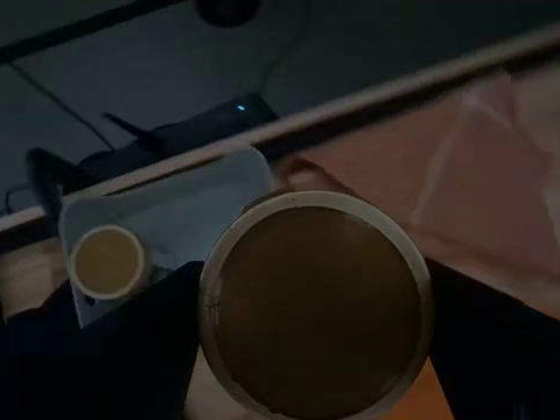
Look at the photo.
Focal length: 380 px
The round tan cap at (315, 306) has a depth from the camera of 9.1 centimetres.
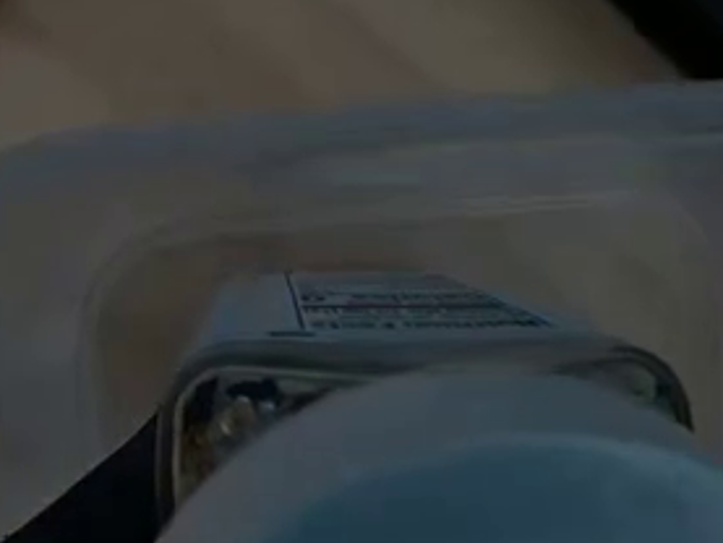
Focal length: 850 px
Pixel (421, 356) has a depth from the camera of 7.8 centimetres.
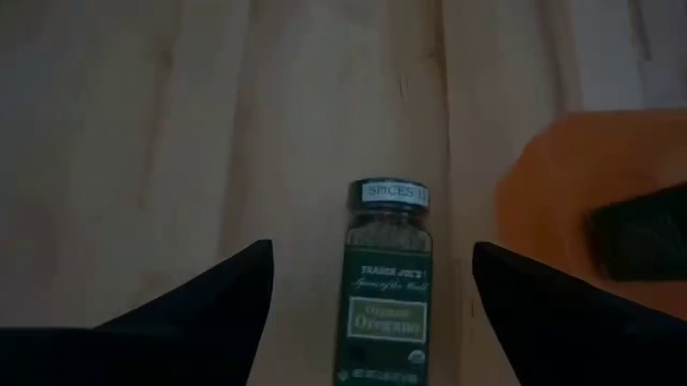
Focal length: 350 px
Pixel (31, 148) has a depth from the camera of 21.7 centimetres.
